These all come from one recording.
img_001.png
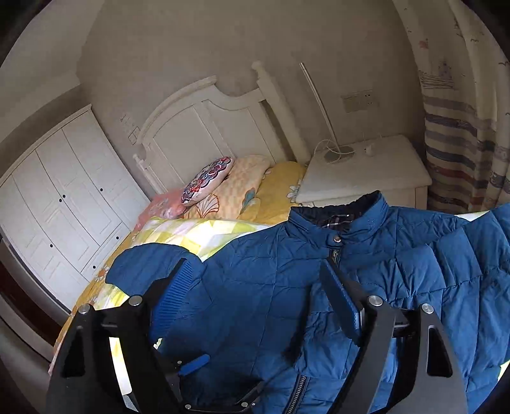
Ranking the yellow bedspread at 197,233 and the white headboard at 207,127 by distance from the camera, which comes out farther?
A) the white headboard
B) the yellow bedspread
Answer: A
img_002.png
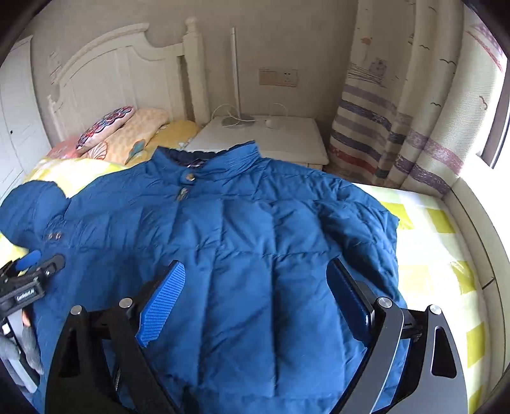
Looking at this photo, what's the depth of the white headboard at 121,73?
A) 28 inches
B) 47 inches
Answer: A
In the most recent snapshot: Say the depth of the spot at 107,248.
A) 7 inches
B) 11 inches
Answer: A
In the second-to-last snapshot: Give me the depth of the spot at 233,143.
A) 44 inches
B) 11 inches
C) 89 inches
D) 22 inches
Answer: A
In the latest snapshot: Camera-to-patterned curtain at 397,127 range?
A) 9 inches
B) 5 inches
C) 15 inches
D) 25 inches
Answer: C
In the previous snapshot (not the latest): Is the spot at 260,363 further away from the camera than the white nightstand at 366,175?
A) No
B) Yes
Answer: A
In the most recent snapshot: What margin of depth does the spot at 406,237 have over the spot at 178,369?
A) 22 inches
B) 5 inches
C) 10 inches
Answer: B
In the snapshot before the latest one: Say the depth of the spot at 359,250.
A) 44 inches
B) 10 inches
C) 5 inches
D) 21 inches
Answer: B
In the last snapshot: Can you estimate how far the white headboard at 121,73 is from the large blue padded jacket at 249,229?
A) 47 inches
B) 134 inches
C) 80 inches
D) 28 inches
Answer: A
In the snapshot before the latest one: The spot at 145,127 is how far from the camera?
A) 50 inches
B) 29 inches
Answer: A
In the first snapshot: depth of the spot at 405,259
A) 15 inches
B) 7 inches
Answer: B
